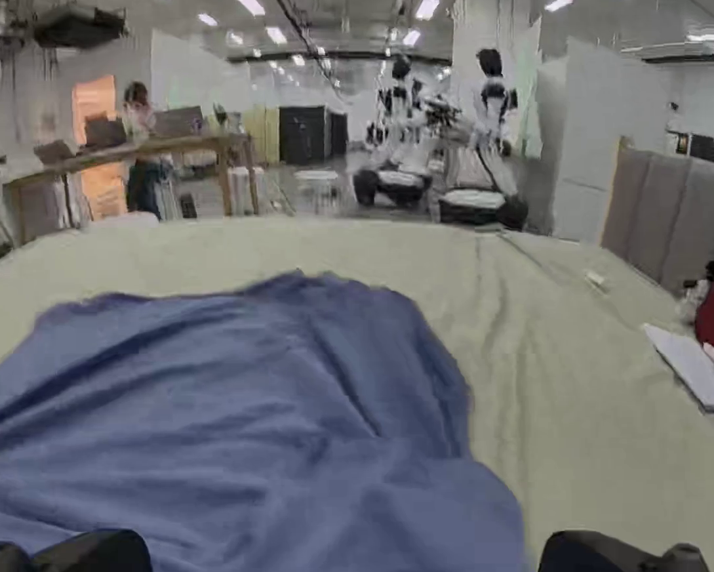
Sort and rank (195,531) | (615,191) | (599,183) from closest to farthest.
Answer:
(195,531)
(615,191)
(599,183)

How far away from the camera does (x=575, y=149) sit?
2.602 meters

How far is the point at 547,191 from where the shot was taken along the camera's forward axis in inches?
116.17

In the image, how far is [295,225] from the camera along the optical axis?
100.2 centimetres

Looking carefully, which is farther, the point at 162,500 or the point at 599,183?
the point at 599,183

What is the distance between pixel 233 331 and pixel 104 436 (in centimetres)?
21.1

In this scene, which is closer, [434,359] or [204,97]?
[434,359]

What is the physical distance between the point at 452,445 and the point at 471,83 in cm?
593.6

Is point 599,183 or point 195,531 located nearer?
point 195,531

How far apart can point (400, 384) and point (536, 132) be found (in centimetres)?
353.4

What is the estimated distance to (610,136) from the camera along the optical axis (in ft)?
8.141

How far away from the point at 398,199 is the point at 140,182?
234.0 cm

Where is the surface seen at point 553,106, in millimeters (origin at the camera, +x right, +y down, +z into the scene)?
(1668, -1619, 2769)

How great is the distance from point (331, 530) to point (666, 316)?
75.7cm

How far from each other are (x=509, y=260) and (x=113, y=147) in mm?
2268

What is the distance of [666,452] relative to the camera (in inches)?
11.00

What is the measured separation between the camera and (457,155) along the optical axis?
363.9cm

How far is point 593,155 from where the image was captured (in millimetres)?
2581

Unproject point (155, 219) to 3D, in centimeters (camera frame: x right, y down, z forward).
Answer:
(-78.8, -28.9, 133.5)

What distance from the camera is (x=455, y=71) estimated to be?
506.9 centimetres

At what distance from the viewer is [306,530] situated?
207 millimetres

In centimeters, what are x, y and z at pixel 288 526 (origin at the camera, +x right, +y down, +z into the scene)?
(-4.6, 15.8, 21.0)

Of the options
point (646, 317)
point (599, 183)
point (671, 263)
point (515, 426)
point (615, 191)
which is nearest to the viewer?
point (515, 426)
